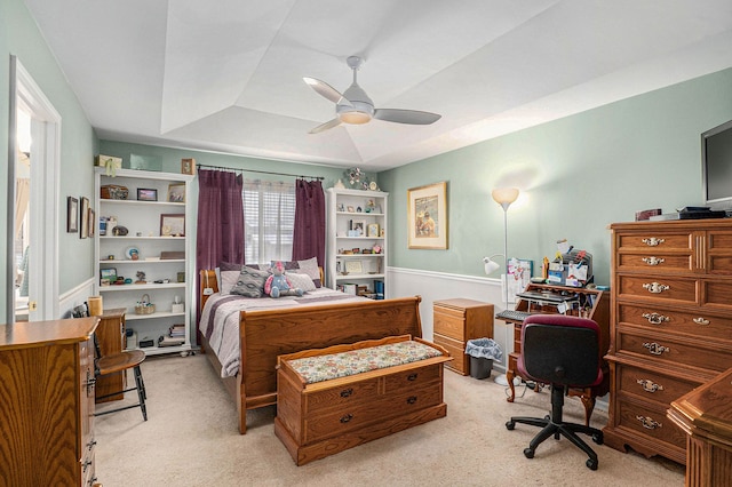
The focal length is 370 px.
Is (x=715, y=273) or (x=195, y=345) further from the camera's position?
(x=195, y=345)

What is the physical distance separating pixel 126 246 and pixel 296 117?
2600mm

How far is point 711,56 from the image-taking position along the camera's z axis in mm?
2383

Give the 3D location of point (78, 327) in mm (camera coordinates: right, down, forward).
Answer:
(-1053, 308, 1359)

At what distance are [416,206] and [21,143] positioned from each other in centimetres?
447

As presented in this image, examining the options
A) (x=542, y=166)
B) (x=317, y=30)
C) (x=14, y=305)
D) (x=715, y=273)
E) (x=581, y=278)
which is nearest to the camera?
(x=14, y=305)

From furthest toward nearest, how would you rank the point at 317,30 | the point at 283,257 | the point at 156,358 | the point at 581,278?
the point at 283,257 > the point at 156,358 > the point at 581,278 > the point at 317,30

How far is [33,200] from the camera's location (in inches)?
96.2

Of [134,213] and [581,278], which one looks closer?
[581,278]

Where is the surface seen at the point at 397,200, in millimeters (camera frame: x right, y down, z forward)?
(494, -674, 5836)

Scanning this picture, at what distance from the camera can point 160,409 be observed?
3078 millimetres

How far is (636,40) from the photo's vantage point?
229 centimetres

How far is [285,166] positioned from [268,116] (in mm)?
1282

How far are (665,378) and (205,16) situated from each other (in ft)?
11.7

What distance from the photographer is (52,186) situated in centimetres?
252

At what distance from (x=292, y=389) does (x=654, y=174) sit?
3.17 meters

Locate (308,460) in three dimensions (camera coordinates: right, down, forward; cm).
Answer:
(-36, 136, 234)

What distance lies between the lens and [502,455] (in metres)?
2.43

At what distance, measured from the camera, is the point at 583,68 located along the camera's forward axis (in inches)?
103

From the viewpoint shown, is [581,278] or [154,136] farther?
[154,136]

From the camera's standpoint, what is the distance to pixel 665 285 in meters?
2.31

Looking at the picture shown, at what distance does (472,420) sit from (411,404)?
55cm

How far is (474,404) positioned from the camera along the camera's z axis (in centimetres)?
321
